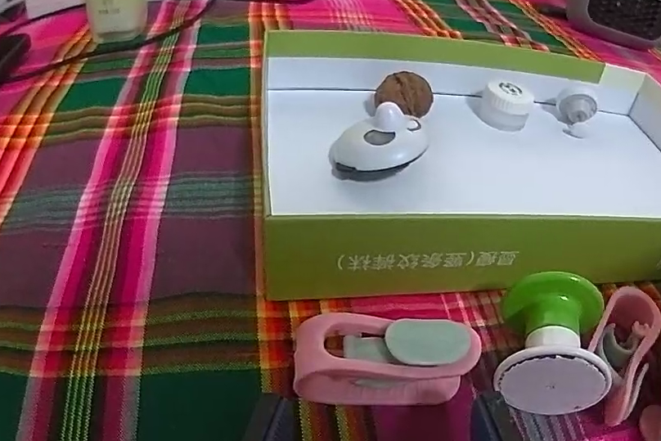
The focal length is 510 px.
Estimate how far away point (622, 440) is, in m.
0.141
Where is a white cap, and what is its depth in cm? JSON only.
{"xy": [505, 104], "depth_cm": 24.2}
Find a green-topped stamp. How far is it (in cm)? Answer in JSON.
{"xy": [549, 335], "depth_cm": 13.6}
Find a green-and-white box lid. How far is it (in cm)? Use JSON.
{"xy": [504, 258], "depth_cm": 16.1}
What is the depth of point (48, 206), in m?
0.175
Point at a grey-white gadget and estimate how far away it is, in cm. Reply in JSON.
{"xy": [379, 141], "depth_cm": 19.4}
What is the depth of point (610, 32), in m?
0.423
